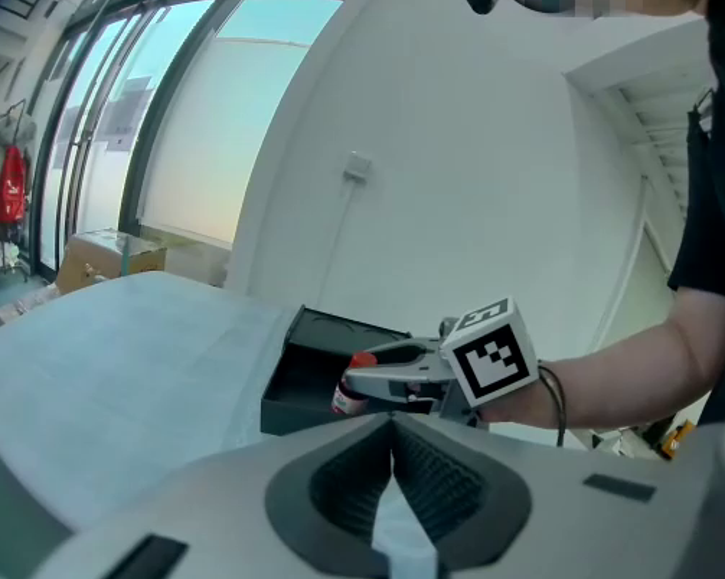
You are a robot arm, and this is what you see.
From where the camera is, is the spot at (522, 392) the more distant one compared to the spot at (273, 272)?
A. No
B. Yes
A

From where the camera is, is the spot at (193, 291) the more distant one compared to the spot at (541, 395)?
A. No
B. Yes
B

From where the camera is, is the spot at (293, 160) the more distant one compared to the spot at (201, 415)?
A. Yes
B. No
A

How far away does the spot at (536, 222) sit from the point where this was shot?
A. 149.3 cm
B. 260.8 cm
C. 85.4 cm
C

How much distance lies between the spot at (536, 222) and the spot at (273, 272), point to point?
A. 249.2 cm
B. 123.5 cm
B

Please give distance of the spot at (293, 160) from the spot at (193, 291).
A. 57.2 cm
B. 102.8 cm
A

